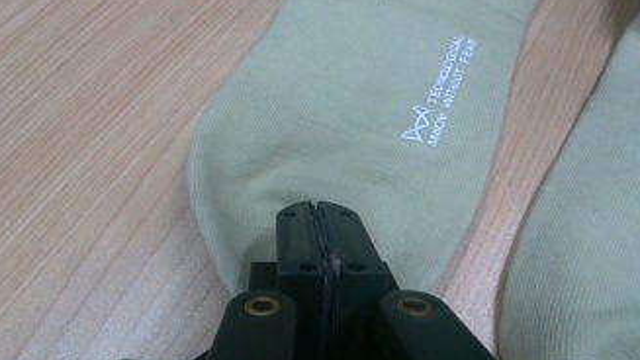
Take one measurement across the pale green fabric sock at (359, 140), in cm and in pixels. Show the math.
Real size ≈ 8.6 cm
Endpoints: (196, 140), (496, 140)
Apparent size = 496 - 196 = 300 px
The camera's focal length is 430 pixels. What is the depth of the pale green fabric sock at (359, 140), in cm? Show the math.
Distance from the camera = focal length × real size / apparent size = 430 × 8.6 / 300 = 12.3 cm
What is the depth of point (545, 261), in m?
0.107
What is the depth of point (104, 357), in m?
0.109
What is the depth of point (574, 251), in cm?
10.7
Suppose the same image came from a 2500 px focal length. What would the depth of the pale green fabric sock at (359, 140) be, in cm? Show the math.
Distance from the camera = focal length × real size / apparent size = 2500 × 8.6 / 300 = 71.7 cm
